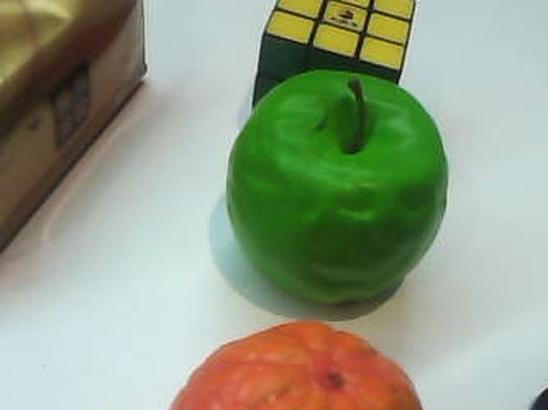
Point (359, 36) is 56 mm above the table.
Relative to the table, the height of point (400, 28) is 57 mm.
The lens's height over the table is 223 mm.
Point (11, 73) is 57 mm above the table.
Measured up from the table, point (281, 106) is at 68 mm.
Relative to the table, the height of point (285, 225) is 49 mm.
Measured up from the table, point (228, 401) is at 66 mm.
